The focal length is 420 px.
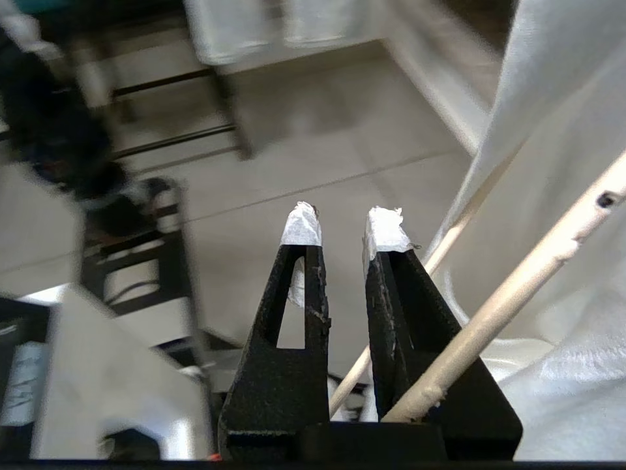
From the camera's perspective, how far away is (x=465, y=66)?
42.52 inches

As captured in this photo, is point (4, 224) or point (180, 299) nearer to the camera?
point (180, 299)

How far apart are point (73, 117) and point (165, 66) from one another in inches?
52.21

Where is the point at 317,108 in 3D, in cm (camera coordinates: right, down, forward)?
(1.7, -44.7, 149.9)

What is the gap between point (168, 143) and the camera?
1.273 m

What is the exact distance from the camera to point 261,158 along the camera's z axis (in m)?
1.363

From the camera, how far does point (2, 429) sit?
187 millimetres

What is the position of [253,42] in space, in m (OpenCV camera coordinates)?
(-0.139, -0.451, 0.993)

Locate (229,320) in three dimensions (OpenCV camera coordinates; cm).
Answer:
(-20.2, 20.7, 101.7)

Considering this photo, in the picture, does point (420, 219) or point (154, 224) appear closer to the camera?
point (154, 224)

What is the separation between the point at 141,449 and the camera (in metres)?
0.428

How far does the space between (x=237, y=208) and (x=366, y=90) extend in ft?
2.203

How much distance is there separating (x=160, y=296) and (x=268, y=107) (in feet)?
3.764

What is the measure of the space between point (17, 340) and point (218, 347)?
544 millimetres

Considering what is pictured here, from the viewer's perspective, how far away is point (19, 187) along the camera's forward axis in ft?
4.747

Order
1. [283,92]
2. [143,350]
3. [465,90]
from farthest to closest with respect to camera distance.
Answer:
[283,92] → [465,90] → [143,350]

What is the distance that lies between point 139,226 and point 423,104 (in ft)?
3.712

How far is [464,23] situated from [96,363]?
1.259m

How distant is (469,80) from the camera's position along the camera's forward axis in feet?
3.485

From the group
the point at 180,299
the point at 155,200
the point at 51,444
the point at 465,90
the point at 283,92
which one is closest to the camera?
the point at 51,444

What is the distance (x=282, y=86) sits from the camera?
63.14 inches

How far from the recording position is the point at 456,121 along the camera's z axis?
1.256 metres
